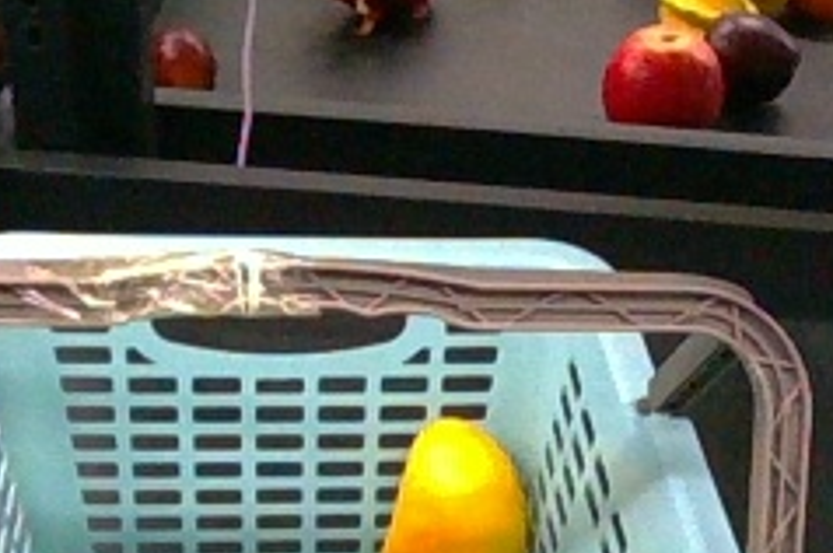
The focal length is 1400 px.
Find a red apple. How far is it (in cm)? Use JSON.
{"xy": [666, 78], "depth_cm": 114.3}
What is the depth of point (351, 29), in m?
1.30
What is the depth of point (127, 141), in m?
0.96
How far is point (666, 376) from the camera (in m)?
0.49
